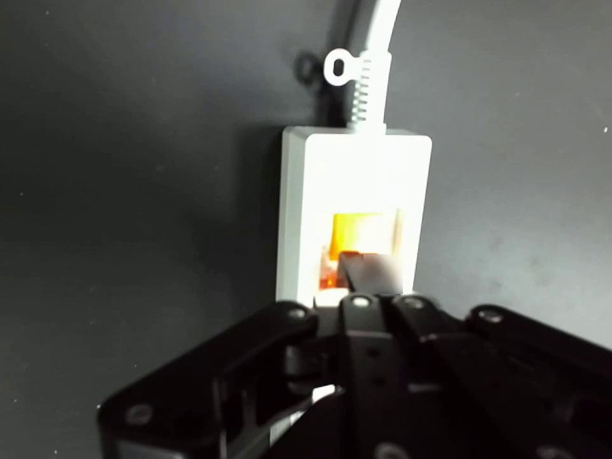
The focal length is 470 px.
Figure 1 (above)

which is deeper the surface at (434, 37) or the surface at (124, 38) the surface at (434, 37)
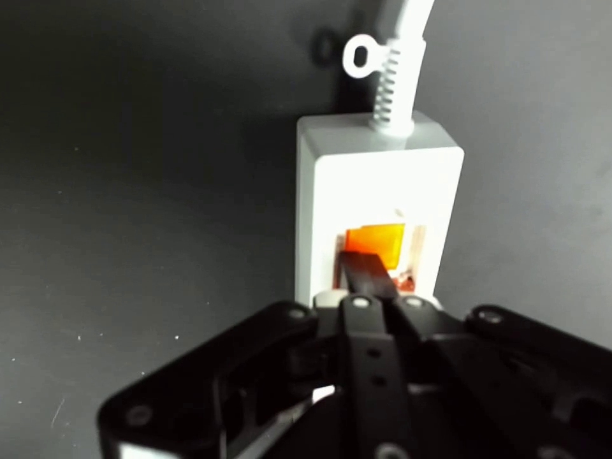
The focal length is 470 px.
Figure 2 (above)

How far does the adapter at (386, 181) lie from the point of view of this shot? 0.155 metres
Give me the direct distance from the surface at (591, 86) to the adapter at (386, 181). 0.101 metres
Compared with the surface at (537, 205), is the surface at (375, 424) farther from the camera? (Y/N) N
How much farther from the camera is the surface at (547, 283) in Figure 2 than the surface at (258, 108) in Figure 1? 0.056 metres
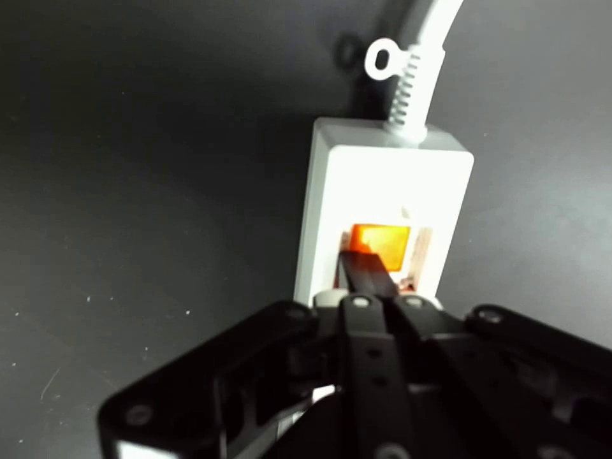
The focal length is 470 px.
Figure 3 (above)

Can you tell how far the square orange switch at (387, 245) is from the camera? 0.172 metres
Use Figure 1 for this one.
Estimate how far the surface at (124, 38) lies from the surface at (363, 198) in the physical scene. 0.108 metres
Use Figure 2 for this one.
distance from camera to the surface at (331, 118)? 0.175 metres
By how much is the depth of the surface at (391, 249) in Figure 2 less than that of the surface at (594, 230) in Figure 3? 0.056 metres
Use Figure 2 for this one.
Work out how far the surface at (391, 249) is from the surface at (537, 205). 0.092 metres
